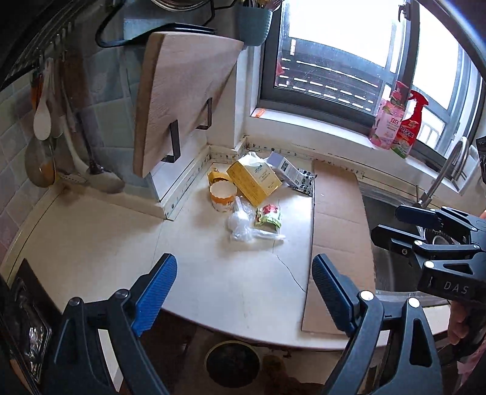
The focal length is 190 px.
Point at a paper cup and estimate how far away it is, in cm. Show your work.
Position in the image: (223, 191)
Opposite edges: (223, 180), (223, 211)
Size in pixels = 211 − 180 = 31 px
True size ≈ 7.1 cm
Depth = focal length × true size / size in pixels = 190 × 7.1 / 31 = 43.5 cm
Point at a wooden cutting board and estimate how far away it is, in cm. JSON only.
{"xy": [186, 69], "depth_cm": 19.8}
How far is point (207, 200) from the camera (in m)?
0.45
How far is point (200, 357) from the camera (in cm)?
71.9
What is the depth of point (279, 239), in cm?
38.3
